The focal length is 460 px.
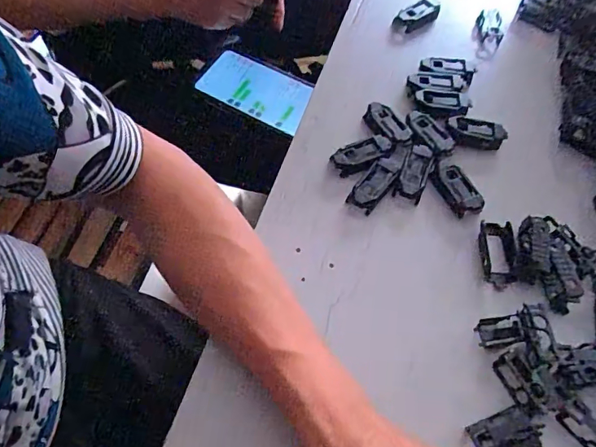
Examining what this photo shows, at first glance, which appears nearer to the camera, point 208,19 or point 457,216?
point 457,216

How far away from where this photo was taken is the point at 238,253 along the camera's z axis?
0.277 meters

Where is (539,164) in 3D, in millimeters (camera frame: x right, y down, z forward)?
(198, -49, 386)

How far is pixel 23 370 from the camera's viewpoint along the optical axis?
347 millimetres

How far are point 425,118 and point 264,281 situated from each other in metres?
0.213

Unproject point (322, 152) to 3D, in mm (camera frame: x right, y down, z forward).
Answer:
(20, -61, 395)

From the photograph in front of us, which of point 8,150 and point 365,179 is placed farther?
point 365,179

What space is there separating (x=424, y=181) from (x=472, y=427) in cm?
17.8

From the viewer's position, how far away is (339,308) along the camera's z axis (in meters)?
0.322

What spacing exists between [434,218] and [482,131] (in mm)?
97

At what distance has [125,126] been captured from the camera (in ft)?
0.902

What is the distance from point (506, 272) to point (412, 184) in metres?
0.094

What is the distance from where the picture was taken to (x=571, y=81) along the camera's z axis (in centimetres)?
42.4

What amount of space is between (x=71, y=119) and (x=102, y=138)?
0.078 ft

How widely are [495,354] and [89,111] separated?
0.967 ft

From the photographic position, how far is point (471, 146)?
0.389m

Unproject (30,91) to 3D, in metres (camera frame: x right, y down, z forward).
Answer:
(-0.130, -0.064, 0.220)

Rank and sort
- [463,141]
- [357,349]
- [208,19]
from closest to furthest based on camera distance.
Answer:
[357,349], [463,141], [208,19]

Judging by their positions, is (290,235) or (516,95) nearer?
(290,235)

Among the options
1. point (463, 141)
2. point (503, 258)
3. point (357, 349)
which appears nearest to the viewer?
point (357, 349)

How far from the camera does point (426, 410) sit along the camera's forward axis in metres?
0.288

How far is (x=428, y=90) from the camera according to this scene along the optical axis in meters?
0.413

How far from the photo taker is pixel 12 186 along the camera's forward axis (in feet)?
0.806
